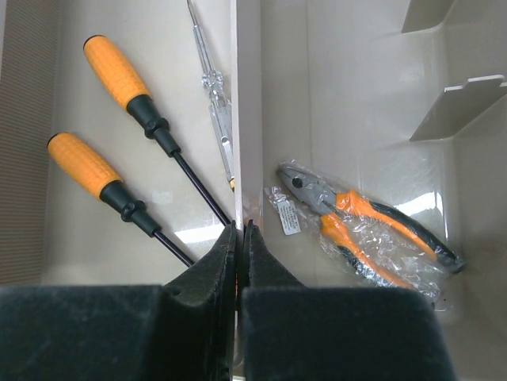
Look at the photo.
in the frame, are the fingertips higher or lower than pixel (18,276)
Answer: higher
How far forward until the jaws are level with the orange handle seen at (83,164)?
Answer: approximately 63 mm
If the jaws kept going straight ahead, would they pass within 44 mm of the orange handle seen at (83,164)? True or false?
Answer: false
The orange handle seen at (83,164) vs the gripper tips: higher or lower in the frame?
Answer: higher
